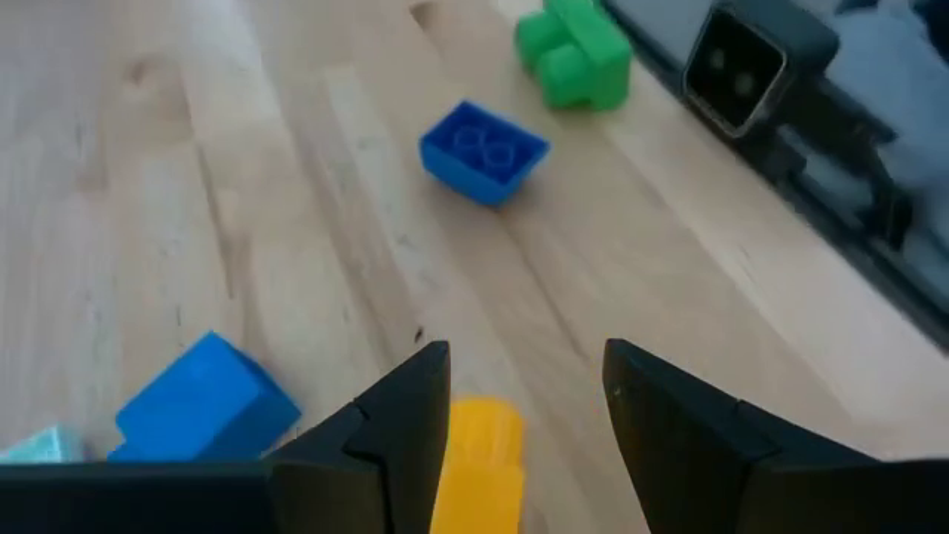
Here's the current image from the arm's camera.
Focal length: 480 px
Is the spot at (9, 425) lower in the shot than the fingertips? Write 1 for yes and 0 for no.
1

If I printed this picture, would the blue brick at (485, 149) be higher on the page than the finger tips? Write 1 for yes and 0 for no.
1

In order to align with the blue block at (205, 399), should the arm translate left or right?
left

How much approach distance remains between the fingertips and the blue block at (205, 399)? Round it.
around 3 centimeters

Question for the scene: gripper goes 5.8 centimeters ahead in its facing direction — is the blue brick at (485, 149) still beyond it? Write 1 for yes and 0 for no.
1

